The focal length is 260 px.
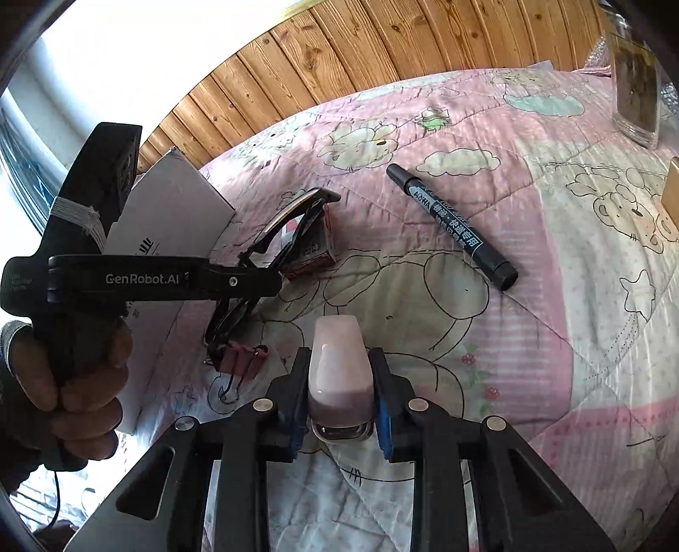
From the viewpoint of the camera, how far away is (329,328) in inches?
4.66

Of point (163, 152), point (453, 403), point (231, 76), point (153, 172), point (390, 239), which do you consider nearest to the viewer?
point (453, 403)

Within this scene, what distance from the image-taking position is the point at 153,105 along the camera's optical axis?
1.492 feet

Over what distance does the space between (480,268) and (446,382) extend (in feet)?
0.201

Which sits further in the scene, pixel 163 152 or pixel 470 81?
pixel 163 152

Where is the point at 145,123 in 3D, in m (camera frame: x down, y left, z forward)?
(-0.494, 0.585, 0.507)

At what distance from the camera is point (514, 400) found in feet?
0.279

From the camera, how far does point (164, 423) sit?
16.7cm

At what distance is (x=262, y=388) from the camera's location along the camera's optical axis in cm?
14.6

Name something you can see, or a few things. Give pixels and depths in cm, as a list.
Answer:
- pink binder clip [239,361]: 14.4 cm
- small pale pink bottle [337,374]: 9.1 cm
- black marker [454,229]: 13.4 cm

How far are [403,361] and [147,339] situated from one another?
9.68 inches

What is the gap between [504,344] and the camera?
0.100 meters

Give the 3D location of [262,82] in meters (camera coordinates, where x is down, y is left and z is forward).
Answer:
(-0.434, 0.165, 0.411)

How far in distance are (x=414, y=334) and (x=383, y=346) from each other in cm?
1.6

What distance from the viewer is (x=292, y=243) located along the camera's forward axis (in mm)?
172

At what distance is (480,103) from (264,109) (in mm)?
458

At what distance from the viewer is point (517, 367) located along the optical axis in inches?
3.61

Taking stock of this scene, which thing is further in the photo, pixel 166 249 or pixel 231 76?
pixel 231 76
